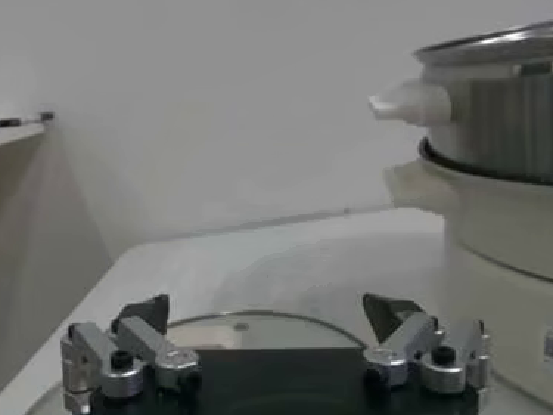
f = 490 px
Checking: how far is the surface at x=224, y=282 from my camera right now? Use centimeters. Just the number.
57.5
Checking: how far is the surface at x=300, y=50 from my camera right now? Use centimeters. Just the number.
67.1
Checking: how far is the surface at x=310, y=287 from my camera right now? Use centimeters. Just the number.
52.9
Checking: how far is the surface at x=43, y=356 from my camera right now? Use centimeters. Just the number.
47.2
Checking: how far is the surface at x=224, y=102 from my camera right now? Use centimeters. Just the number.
69.8
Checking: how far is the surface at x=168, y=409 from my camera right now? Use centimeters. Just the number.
14.3
